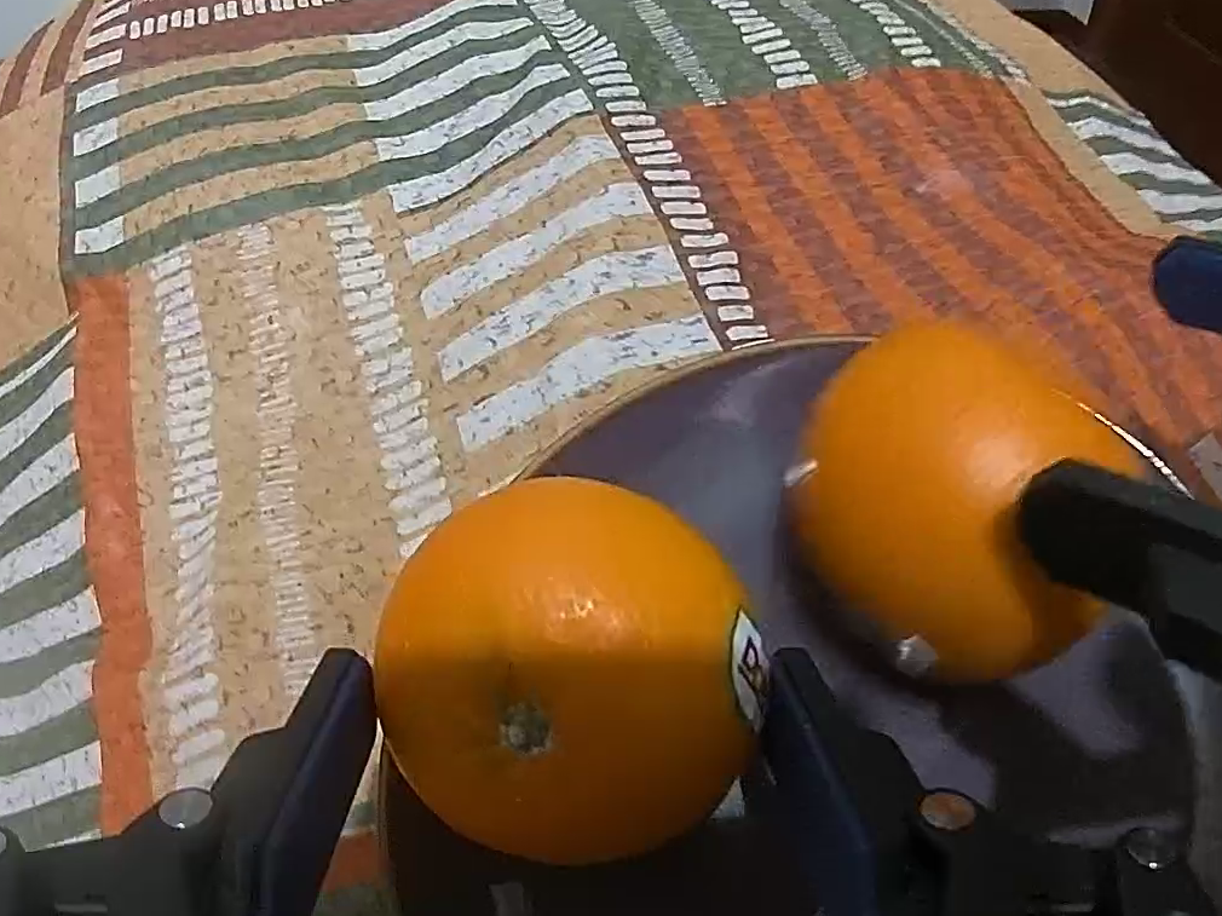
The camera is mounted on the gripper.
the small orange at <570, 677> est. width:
6 centimeters
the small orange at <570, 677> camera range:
9 centimeters
